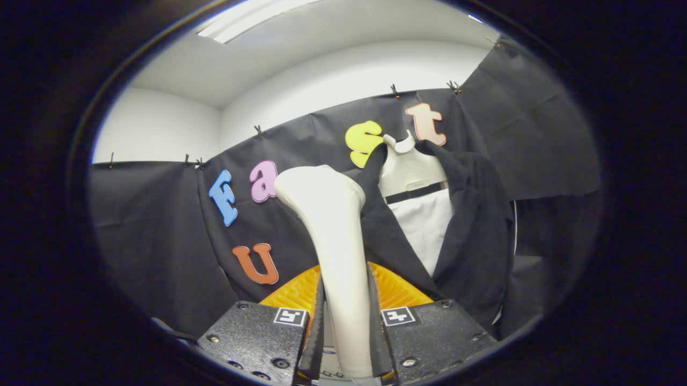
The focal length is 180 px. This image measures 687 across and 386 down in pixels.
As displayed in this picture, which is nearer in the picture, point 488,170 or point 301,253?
point 488,170

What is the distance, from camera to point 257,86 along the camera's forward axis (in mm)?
1104

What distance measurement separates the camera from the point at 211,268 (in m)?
0.760

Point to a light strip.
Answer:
(241,21)

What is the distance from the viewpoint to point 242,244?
0.869 meters

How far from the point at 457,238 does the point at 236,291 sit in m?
1.263

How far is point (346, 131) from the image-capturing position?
30.61 inches

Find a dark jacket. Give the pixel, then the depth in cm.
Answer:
(472, 236), 25.9 cm

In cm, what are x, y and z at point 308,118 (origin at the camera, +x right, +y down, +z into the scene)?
(-21.0, -49.1, 81.9)

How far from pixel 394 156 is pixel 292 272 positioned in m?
0.815

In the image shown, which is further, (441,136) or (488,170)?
(441,136)

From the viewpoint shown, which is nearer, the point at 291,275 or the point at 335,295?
the point at 335,295

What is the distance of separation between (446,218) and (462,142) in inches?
27.63

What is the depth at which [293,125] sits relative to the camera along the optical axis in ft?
2.734

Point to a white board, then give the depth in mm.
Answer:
[426,225], 293 mm

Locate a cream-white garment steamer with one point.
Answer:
[331,225]

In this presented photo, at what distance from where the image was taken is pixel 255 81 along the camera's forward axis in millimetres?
1112

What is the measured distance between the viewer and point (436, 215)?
0.291m

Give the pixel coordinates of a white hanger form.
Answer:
(410,169)

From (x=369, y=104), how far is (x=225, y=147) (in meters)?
1.170

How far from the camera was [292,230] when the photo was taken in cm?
81.1

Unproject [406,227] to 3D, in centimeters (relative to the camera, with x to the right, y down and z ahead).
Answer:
(10.3, 5.6, 29.6)
